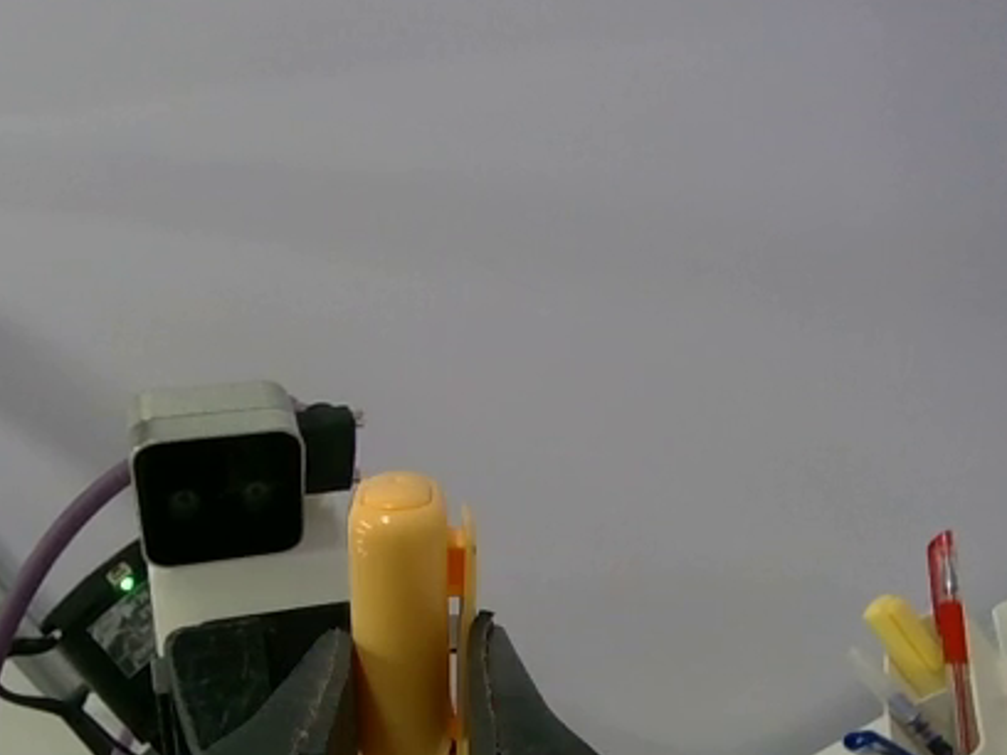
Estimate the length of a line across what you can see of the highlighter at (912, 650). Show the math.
Physical size: about 5.2 cm
Endpoints: (882, 598), (936, 689)
Apparent size = sqrt((936 - 882)^2 + (689 - 598)^2) = 106 px
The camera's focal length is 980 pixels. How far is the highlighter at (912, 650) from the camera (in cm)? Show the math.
Depth = focal length * physical size / apparent size = 980 * 5.2 / 106 = 48.1 cm
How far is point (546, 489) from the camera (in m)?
0.713
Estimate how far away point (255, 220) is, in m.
0.683
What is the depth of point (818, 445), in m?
0.675
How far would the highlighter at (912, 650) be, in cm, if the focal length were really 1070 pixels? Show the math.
Depth = focal length * physical size / apparent size = 1070 * 5.2 / 106 = 52.5 cm
